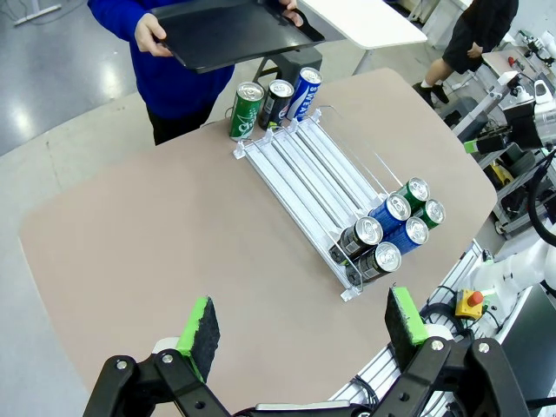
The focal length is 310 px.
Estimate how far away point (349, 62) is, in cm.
238.4
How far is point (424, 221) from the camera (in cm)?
55.7
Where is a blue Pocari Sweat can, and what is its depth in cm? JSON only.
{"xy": [412, 234], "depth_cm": 51.0}
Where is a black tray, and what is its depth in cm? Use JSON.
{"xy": [211, 34], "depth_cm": 61.0}
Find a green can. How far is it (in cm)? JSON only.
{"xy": [249, 93], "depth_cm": 56.2}
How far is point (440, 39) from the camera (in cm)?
289.5
